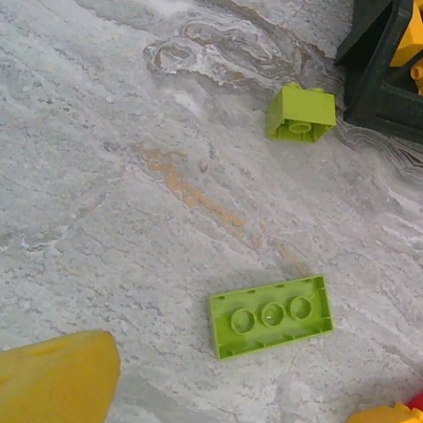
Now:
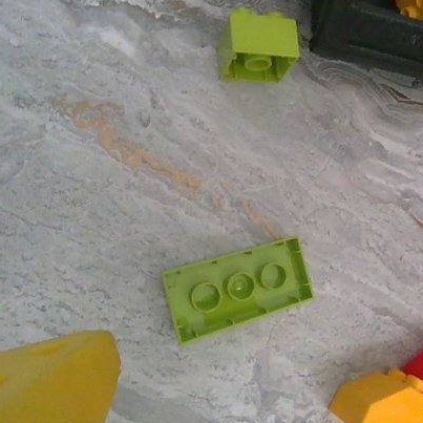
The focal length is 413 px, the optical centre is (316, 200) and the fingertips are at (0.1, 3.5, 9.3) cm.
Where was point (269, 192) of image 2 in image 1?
[300, 235]
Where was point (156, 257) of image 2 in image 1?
[203, 284]
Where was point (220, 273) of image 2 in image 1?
[256, 301]
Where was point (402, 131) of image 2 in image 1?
[416, 191]
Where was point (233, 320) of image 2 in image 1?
[264, 344]
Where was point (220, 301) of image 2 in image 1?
[254, 326]
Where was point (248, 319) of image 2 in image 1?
[275, 344]
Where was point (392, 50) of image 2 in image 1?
[411, 124]
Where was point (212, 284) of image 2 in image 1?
[249, 311]
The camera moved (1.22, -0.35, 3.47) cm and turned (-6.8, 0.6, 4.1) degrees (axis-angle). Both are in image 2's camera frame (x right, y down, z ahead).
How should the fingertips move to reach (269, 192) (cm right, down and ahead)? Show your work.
In image 1: (300, 235)
Lens distortion: small
Without the rotation = (300, 235) rotated by (6.8, -0.6, -4.1) degrees = (297, 187)
Disparity in x = 297 - 269 = 28 px
Pixels from centre = 297 - 316 = -19 px
Depth = (focal length · move right - pixels from centre · move ahead) / disparity = (413 · 1.22 - (-19) · 3.47) / 28 = (503.86 - (-65.93)) / 28 = 569.79 / 28 = 20.3 cm
Right of the camera = (x - centre x) · depth / focal length = (269 - 316) · 20.3 / 413 = -2.3 cm
Down from the camera = (y - centre y) · depth / focal length = (192 - 200) · 20.3 / 413 = -0.4 cm
From the fingertips = (right, down, depth) - fingertips = (-2.3, -0.4, 20.3) - (0.1, 3.5, 9.3) = (-2.4, -3.9, 11.0) cm
Is that point where the fingertips would close? no
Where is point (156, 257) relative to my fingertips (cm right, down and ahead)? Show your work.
In image 1: (203, 284)
Lens distortion: small
Without the rotation = (203, 284) rotated by (6.8, -0.6, -4.1) degrees = (205, 242)
Disparity in x = 205 - 156 = 49 px
Pixels from centre = 205 - 316 = -111 px
Depth = (focal length · move right - pixels from centre · move ahead) / disparity = (413 · 1.22 - (-111) · 3.47) / 49 = (503.86 - (-385.17)) / 49 = 889.03 / 49 = 18.1 cm
Right of the camera = (x - centre x) · depth / focal length = (156 - 316) · 18.1 / 413 = -7.0 cm
Down from the camera = (y - centre y) · depth / focal length = (257 - 200) · 18.1 / 413 = 2.5 cm
From the fingertips = (right, down, depth) - fingertips = (-7.0, 2.5, 18.1) - (0.1, 3.5, 9.3) = (-7.1, -1.0, 8.8) cm
Is that point where the fingertips would close? no
